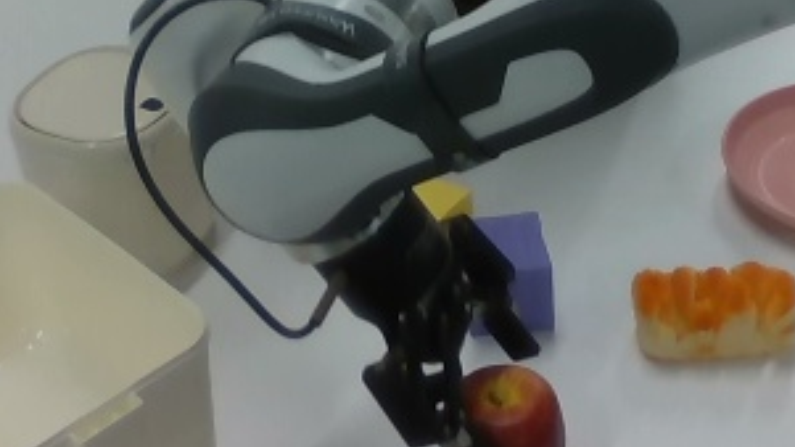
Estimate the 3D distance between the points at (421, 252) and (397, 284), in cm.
2.3
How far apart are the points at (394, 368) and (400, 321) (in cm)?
3.1
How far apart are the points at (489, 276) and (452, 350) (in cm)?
9.2
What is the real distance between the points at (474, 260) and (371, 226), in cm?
13.8
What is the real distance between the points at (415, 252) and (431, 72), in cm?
24.2
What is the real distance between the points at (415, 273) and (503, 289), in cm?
11.0
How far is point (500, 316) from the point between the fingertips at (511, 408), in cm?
5.7
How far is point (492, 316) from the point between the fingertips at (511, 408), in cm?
5.9
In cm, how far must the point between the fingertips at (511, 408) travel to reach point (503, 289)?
7.3
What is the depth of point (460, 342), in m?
0.964
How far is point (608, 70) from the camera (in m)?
0.680
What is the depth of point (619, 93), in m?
0.688
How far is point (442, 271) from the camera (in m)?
0.932
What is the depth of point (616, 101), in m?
0.691
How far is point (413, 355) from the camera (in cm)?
95.2
